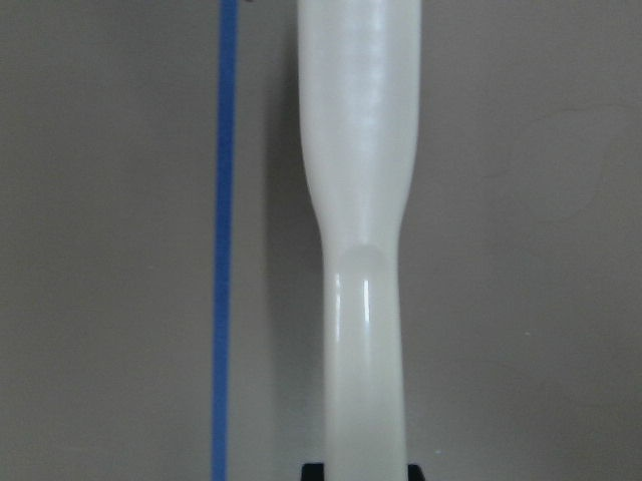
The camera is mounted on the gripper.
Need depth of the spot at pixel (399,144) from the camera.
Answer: The spot at pixel (399,144) is at a depth of 15.3 cm.
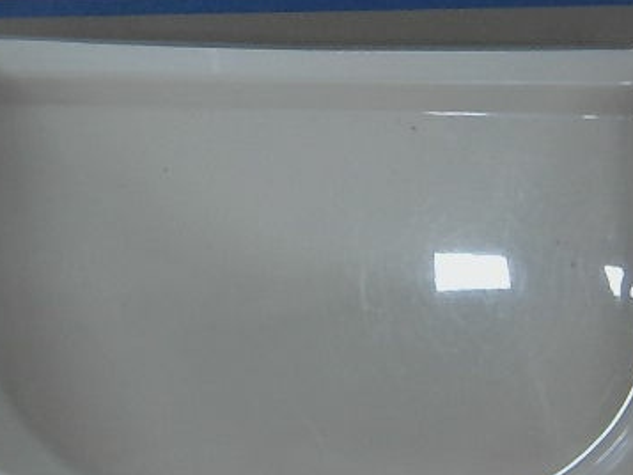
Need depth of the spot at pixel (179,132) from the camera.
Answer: The spot at pixel (179,132) is at a depth of 26.7 cm.
